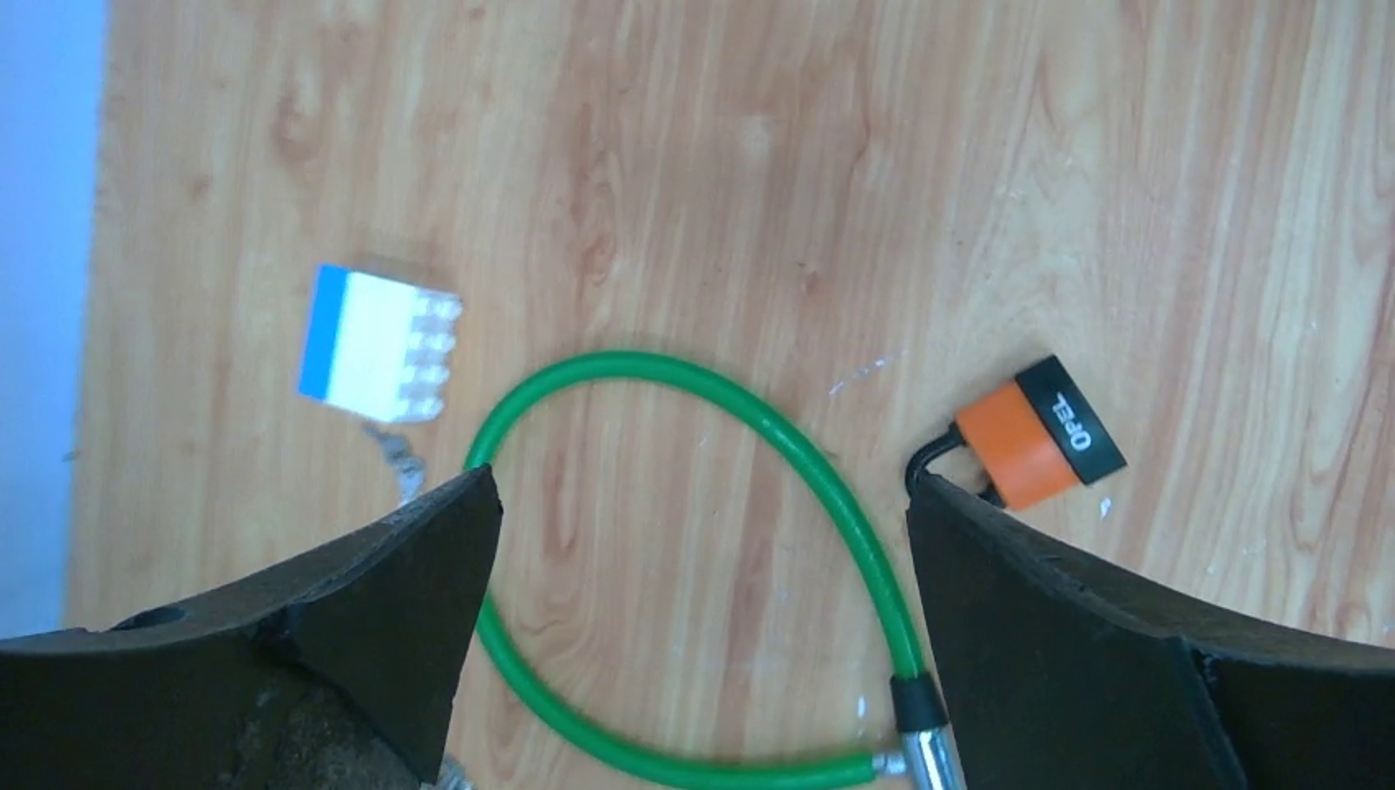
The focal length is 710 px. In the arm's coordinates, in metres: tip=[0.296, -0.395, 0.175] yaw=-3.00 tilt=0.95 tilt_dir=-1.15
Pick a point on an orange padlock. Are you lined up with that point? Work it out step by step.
Orange padlock: at (1033, 435)
Going straight down, the gripper lands at: (839, 446)
Gap right in the image ~ 0.072 m
Gap up in the image ~ 0.007 m
Image right, in the arm's axes = (cos(yaw), sin(yaw)) = (cos(-3.00), sin(-3.00)) = (-0.990, -0.141)
Image up, in the arm's axes = (-sin(yaw), cos(yaw)) = (0.141, -0.990)
Move = gap right * image right + gap up * image up = 0.072 * (-0.990, -0.141) + 0.007 * (0.141, -0.990) = (-0.070, -0.017) m
New position = tip + move = (0.296, -0.395) + (-0.070, -0.017) = (0.226, -0.412) m
Distance to move = sqrt((-0.070)**2 + (-0.017)**2) = 0.072 m
Lined up (within 0.02 m)? 0.072 >= 0.02, so no
